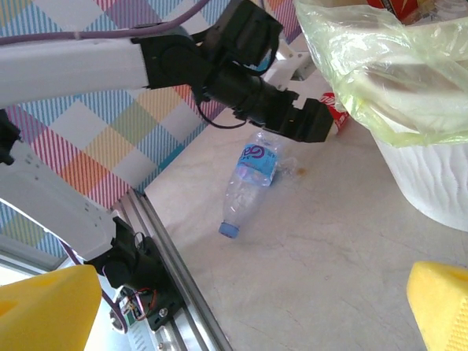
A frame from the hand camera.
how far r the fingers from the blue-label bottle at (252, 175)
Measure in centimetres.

The fingertips are 44.1cm from the blue-label bottle at (252, 175).

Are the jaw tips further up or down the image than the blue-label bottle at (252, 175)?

In the image, the jaw tips appear further down.

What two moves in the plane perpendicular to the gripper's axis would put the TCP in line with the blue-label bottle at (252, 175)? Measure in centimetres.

The in-plane displacement from the gripper axis to the blue-label bottle at (252, 175) amounts to 0.3cm to the right and 18.2cm down.

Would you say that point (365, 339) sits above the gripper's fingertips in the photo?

No.

